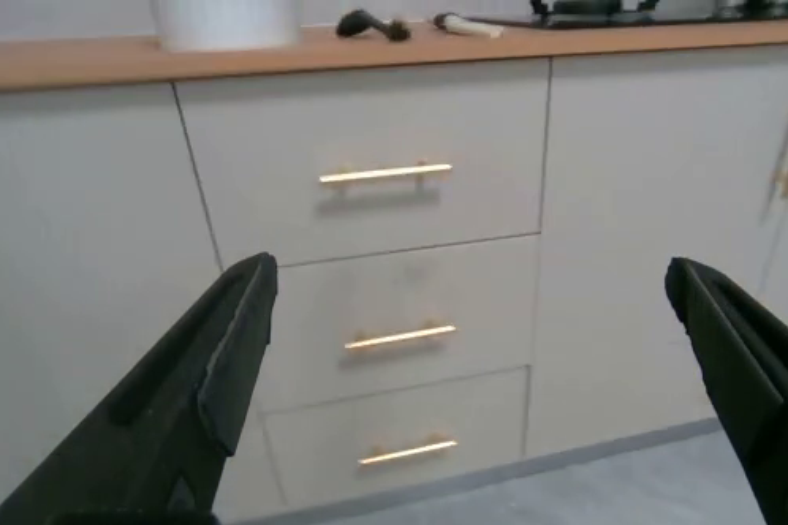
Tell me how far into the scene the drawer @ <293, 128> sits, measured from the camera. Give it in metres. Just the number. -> 0.544
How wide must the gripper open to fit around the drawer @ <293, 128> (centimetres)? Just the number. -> 20.5
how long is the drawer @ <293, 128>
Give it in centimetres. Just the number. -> 38.8
